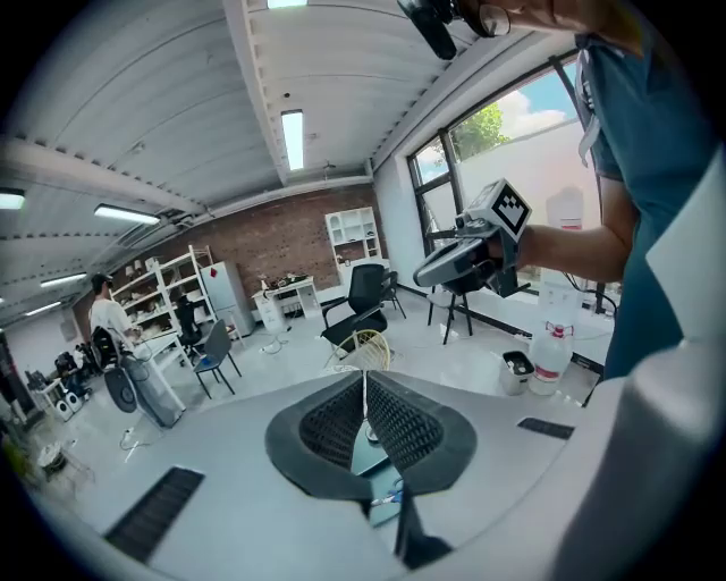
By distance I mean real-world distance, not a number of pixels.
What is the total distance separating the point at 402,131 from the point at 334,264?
10.525ft

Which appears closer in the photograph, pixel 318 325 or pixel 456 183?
pixel 456 183

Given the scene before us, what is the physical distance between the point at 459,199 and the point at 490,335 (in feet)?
6.678

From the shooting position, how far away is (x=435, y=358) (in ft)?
5.715

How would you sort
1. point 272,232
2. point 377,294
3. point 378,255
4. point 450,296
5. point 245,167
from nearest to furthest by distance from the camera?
1. point 377,294
2. point 450,296
3. point 245,167
4. point 272,232
5. point 378,255

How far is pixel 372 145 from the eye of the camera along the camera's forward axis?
286.3 cm

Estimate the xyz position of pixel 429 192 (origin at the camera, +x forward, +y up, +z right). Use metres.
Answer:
(2.944, 1.848, 1.249)

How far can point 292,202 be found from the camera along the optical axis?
3658 millimetres

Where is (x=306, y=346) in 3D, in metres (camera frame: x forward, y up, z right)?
(2.549, -0.928, -0.910)

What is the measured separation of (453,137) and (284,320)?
4.794 m

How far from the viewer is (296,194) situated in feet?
11.969

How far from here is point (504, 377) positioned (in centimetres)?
105.1

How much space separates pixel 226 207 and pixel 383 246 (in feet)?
12.837

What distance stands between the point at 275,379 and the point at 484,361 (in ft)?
7.948

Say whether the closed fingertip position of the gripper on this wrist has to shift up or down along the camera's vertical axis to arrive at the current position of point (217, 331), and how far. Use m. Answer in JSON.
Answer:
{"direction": "down", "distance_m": 0.451}

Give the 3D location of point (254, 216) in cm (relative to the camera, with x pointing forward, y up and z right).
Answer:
(345.3, 168.8, -257.7)

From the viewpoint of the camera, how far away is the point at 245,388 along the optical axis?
1739 millimetres

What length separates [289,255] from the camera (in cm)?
389.9

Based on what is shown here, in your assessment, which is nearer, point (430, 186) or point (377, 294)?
point (377, 294)

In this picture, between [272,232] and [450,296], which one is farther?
[272,232]

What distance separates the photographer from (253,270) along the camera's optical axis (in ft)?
12.121

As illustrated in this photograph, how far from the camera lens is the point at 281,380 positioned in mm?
1854

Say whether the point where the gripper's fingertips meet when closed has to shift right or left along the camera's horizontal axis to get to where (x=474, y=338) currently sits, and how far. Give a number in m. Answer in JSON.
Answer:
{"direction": "right", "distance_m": 1.321}

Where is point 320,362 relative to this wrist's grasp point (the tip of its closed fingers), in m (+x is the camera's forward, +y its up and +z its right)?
(2.002, -0.929, -0.587)

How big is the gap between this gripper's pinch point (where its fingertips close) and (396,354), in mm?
2058

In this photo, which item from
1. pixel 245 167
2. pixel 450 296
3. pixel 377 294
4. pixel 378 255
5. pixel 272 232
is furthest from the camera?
pixel 378 255

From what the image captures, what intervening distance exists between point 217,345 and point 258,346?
4.372 feet
